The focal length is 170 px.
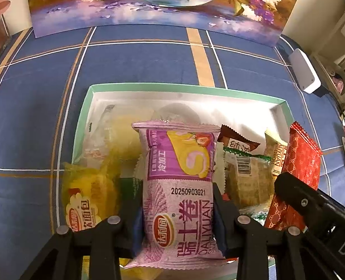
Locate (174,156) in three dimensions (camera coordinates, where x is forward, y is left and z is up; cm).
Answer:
(9.7, -0.1, -0.9)

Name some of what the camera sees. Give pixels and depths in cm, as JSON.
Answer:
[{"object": "yellow bread bag", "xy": [86, 197], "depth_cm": 10.9}, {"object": "barcode", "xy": [243, 165], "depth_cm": 15.9}, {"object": "brown pack", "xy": [236, 142], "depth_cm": 19.1}]

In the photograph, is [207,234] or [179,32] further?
[179,32]

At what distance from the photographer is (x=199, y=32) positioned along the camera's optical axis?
0.310 m

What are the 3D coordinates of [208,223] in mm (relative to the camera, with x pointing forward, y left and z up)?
(86, -20, -46)

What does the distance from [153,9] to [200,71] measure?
0.168 metres

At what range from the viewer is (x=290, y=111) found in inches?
8.83

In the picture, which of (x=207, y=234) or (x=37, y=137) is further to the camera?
(x=37, y=137)

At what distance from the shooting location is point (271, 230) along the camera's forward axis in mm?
70

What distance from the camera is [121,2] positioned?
24.7cm

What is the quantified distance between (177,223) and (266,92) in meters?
0.283

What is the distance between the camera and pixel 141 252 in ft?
0.262

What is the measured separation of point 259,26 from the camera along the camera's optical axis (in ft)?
0.989

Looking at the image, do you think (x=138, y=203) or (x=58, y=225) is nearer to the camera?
(x=138, y=203)

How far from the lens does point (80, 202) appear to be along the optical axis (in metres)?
0.109

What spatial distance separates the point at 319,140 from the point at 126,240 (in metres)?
0.375

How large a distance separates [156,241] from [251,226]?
0.049 meters

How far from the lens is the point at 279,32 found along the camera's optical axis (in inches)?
12.07
